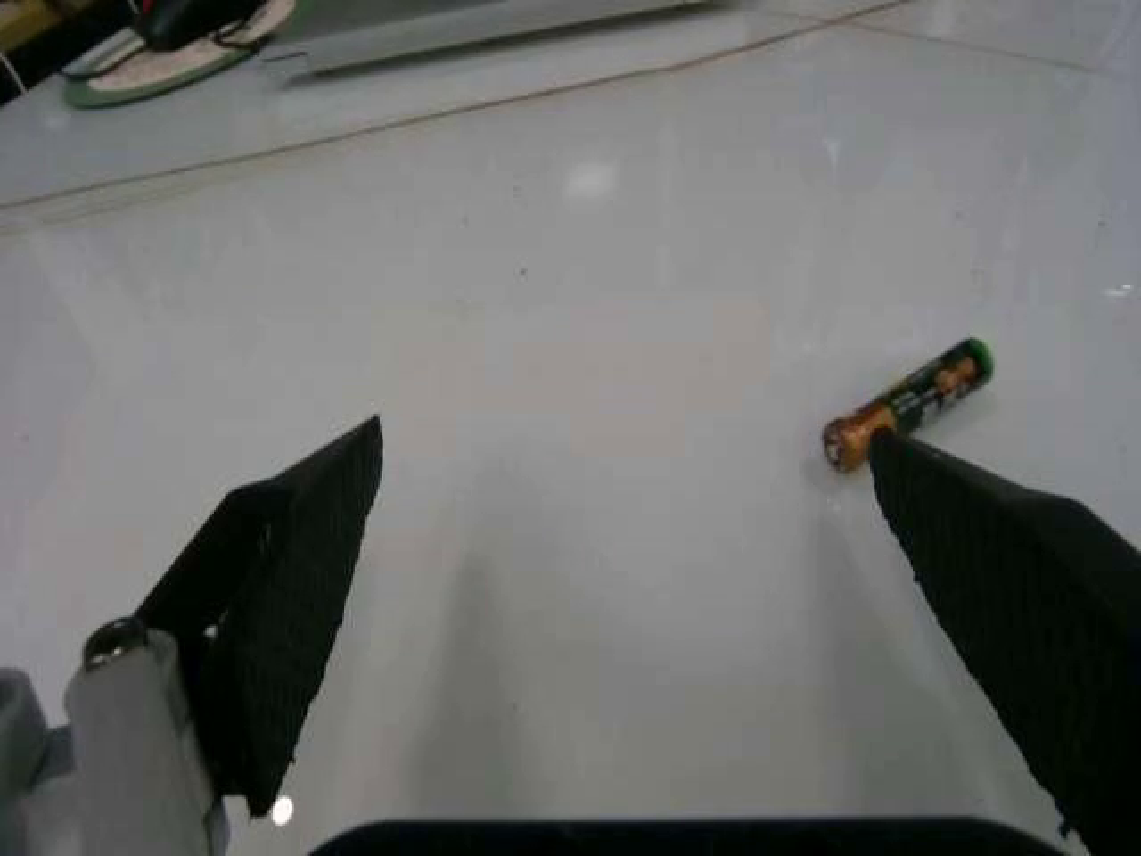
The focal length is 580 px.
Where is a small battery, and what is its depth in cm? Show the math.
Position in the image: (906, 405)
Edge pixels: (826, 456), (989, 355)
Size in pixels = √((989 − 826)² + (456 − 355)²) = 192 px
Physical size ≈ 4.2 cm
Depth = focal length × physical size ÷ size in pixels = 580 × 4.2 ÷ 192 = 12.7 cm
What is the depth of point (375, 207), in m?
0.25
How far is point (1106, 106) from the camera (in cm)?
19.6
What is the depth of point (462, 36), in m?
0.34
